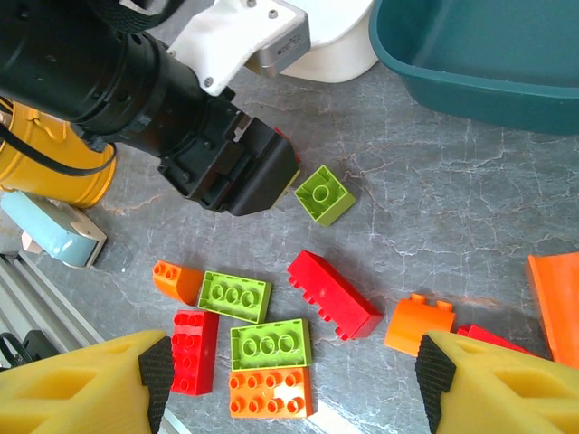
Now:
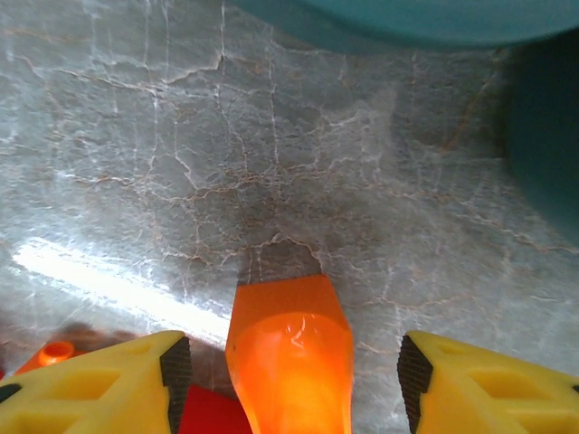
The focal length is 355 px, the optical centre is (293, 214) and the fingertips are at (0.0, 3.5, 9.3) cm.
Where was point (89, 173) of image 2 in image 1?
[436, 210]
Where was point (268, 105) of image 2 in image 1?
[531, 168]
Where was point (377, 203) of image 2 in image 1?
out of view
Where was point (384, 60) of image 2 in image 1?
out of view
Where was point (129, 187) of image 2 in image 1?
[456, 215]
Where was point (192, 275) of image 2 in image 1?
[492, 260]
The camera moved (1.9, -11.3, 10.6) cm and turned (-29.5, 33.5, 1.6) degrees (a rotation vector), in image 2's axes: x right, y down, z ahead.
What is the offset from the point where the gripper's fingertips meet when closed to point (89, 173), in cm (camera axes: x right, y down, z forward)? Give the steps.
Same point in image 1: (436, 210)
Lens distortion: small
Corrected for the turn = (436, 210) rotated by (29.5, -33.5, -1.6) degrees = (217, 7)
Disparity in y = 7 - 173 = -166 px
Pixels from centre = 7 - 214 = -207 px
Depth = (focal length * move down - pixels from centre * move ahead) / disparity = (355 * (-11.3) - (-207) * 10.6) / (-166) = (-4011.5 - (-2194.2)) / (-166) = -1817.3 / (-166) = 10.9 cm
Right of the camera = (x - centre x) * depth / focal length = (89 - 293) * 10.9 / 355 = -6.3 cm
Down from the camera = (y - centre y) * depth / focal length = (173 - 214) * 10.9 / 355 = -1.3 cm
Offset = (right, down, depth) - fingertips = (-6.3, -1.3, 10.9) - (0.0, 3.5, 9.3) = (-6.3, -4.8, 1.6) cm
Between the fingers? no
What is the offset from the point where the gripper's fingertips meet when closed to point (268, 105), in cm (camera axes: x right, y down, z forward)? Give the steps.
Same point in image 1: (531, 168)
Lens distortion: small
Corrected for the turn = (531, 168) rotated by (29.5, -33.5, -1.6) degrees = (308, -28)
Disparity in y = -28 - 105 = -133 px
Pixels from centre = -28 - 214 = -242 px
Depth = (focal length * move down - pixels from centre * move ahead) / disparity = (355 * (-11.3) - (-242) * 10.6) / (-133) = (-4011.5 - (-2565.2)) / (-133) = -1446.3 / (-133) = 10.9 cm
Right of the camera = (x - centre x) * depth / focal length = (268 - 293) * 10.9 / 355 = -0.8 cm
Down from the camera = (y - centre y) * depth / focal length = (105 - 214) * 10.9 / 355 = -3.3 cm
Offset = (right, down, depth) - fingertips = (-0.8, -3.3, 10.9) - (0.0, 3.5, 9.3) = (-0.8, -6.8, 1.6) cm
Between the fingers? no
